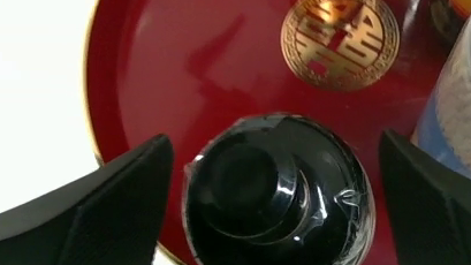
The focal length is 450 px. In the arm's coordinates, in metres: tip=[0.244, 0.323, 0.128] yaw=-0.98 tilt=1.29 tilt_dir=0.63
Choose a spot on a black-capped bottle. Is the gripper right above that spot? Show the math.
Black-capped bottle: pixel (276, 206)
Where the gripper would land: (274, 142)
Error right in the image ~ 0.008 m
Error up in the image ~ -0.027 m
Image right, in the arm's axes = (cos(yaw), sin(yaw)) = (cos(-0.98), sin(-0.98)) = (0.557, -0.830)
Image up, in the arm's axes = (-sin(yaw), cos(yaw)) = (0.830, 0.557)
Move = error right * image right + error up * image up = 0.008 * (0.557, -0.830) + (-0.027) * (0.830, 0.557) = (-0.018, -0.022) m
Goal = tip + move = (0.244, 0.323) + (-0.018, -0.022) = (0.226, 0.301) m
Distance to move = sqrt((-0.018)**2 + (-0.022)**2) = 0.028 m
Lined up (within 0.02 m)? 0.028 >= 0.02, so no
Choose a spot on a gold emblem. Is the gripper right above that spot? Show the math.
Gold emblem: pixel (340, 38)
Where the gripper would land: (274, 142)
Error right in the image ~ 0.021 m
Error up in the image ~ 0.092 m
Image right, in the arm's axes = (cos(yaw), sin(yaw)) = (cos(-0.98), sin(-0.98)) = (0.557, -0.830)
Image up, in the arm's axes = (-sin(yaw), cos(yaw)) = (0.830, 0.557)
Move = error right * image right + error up * image up = 0.021 * (0.557, -0.830) + 0.092 * (0.830, 0.557) = (0.088, 0.034) m
Goal = tip + move = (0.244, 0.323) + (0.088, 0.034) = (0.332, 0.357) m
Distance to move = sqrt(0.088**2 + 0.034**2) = 0.094 m
Lined up (within 0.02 m)? 0.094 >= 0.02, so no
